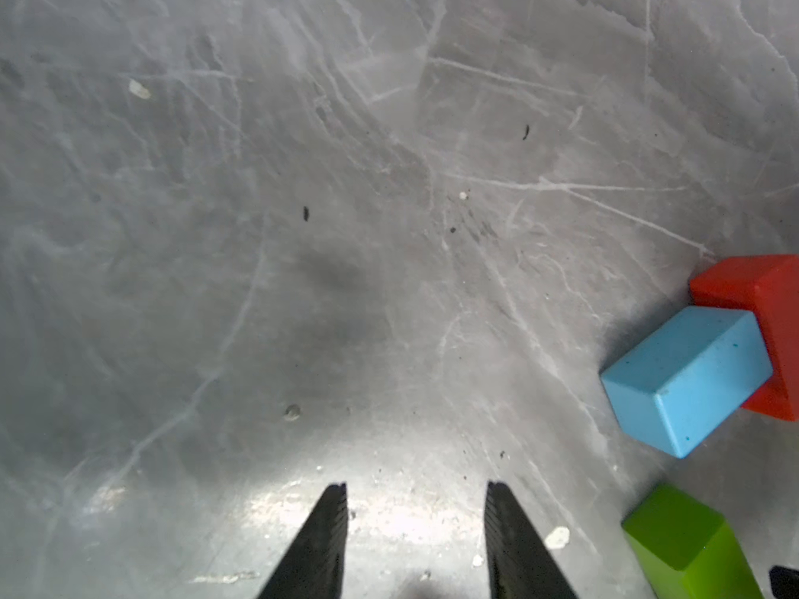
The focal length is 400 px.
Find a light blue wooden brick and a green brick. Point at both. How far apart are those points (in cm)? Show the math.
Light blue wooden brick: pixel (688, 376), depth ≈ 14.7 cm
Green brick: pixel (684, 544), depth ≈ 15.5 cm
Gap in the image plane ≈ 6.3 cm
Depth gap = 15.5 - 14.7 = 0.8 cm
Straight-line distance = sqrt(gap in the image plane^2 + depth gap^2) = sqrt(6.3^2 + 0.8^2) = 6.4 cm
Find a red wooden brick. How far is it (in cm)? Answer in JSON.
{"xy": [763, 285], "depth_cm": 15.8}
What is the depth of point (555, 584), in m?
0.066
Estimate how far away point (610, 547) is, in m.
0.173
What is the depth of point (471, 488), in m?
0.152
